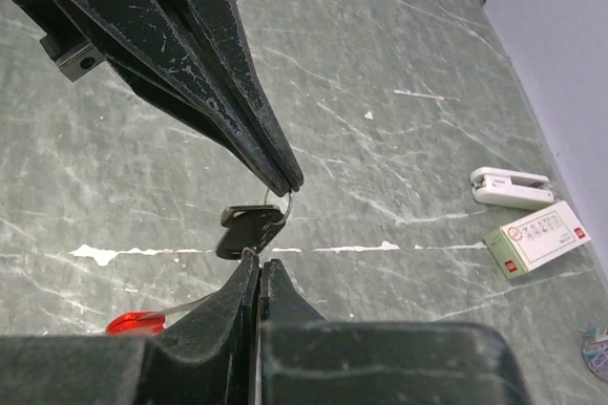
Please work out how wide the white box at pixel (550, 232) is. I'd put it at 5.4 centimetres.
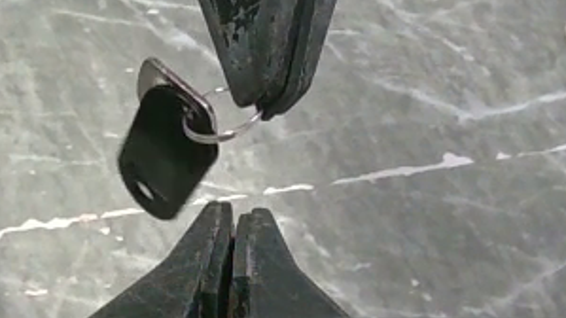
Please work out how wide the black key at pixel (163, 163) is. I'd put it at 2.1 centimetres.
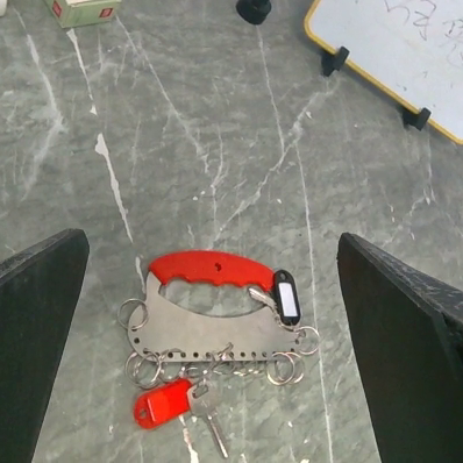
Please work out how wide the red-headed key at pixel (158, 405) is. I'd put it at 2.2 centimetres.
